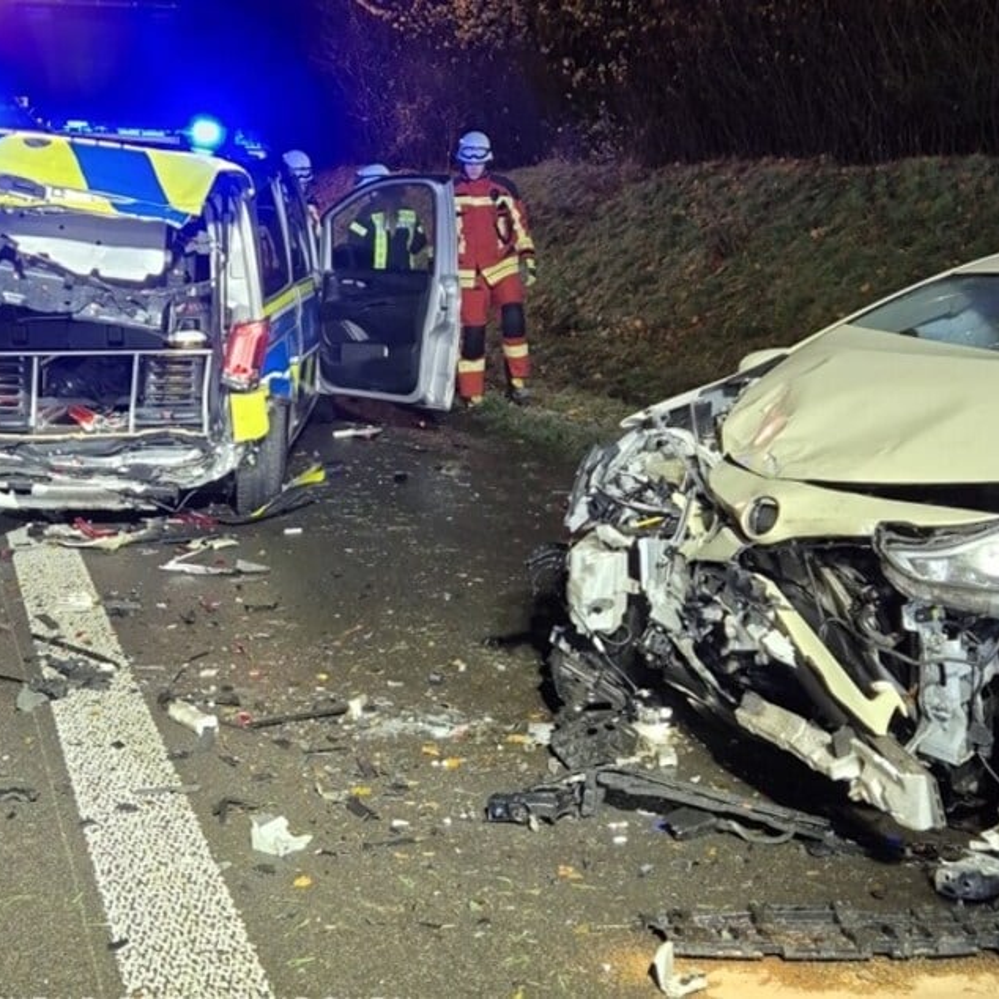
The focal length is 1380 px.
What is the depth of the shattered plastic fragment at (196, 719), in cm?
461.3
